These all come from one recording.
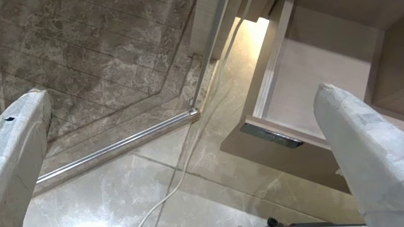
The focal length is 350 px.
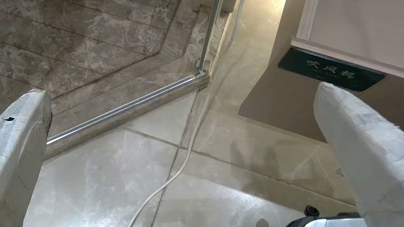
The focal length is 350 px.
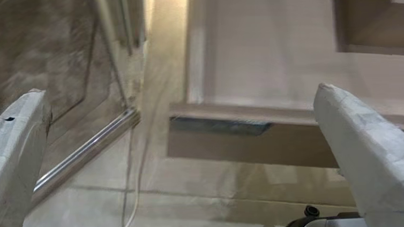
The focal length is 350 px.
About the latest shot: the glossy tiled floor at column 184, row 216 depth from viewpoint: 682 mm
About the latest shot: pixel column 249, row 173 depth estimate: 724 mm
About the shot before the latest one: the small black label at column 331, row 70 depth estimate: 367 mm
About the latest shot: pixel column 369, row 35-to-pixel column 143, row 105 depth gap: 197 mm
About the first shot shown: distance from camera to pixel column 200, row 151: 924 mm
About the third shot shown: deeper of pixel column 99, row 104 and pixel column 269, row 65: pixel column 99, row 104
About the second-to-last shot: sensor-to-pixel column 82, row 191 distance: 660 mm
